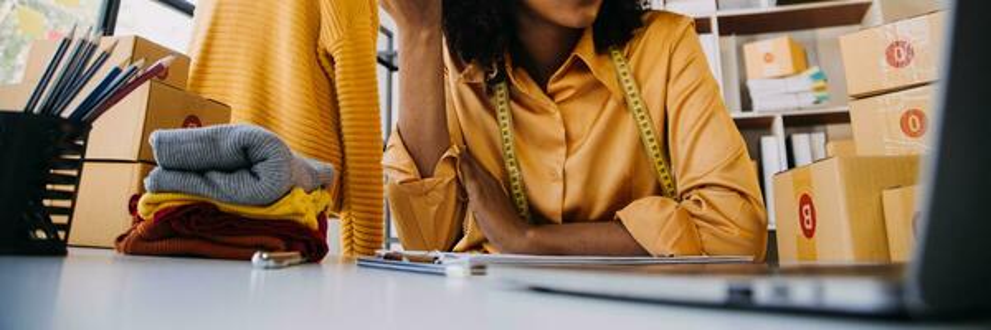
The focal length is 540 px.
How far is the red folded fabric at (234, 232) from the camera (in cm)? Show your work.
Opposite edges: (119, 236), (327, 253)
True span across the line of sight ≈ 24.6 cm
Apparent span = √((327 - 119)² + (253 - 236)²) = 209 px
Depth = focal length · true span / apparent span = 540 · 24.6 / 209 = 63.6 cm
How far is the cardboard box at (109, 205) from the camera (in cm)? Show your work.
Opposite edges: (117, 162), (100, 247)
True span across the line of sight ≈ 15.2 cm
Apparent span = √((117 - 100)² + (247 - 162)²) = 87 px
Depth = focal length · true span / apparent span = 540 · 15.2 / 87 = 94.3 cm
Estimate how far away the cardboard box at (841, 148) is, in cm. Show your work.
Opposite edges: (825, 149), (855, 146)
True span across the line of sight ≈ 9.7 cm
Apparent span = √((855 - 825)² + (149 - 146)²) = 30 px
Depth = focal length · true span / apparent span = 540 · 9.7 / 30 = 174.6 cm
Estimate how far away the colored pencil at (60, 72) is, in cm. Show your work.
Opposite edges: (92, 31), (46, 115)
True span across the line of sight ≈ 9.8 cm
Apparent span = √((92 - 46)² + (115 - 31)²) = 96 px
Depth = focal length · true span / apparent span = 540 · 9.8 / 96 = 55.1 cm
